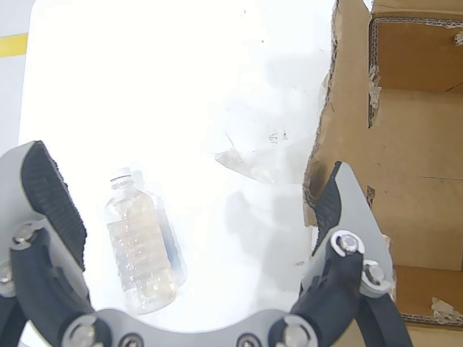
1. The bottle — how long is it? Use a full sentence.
The physical length of the bottle comes to roughly 18.7 cm.
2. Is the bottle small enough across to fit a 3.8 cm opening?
no
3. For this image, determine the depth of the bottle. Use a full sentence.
Seen from the camera, the bottle lies at a depth of 35.1 cm.
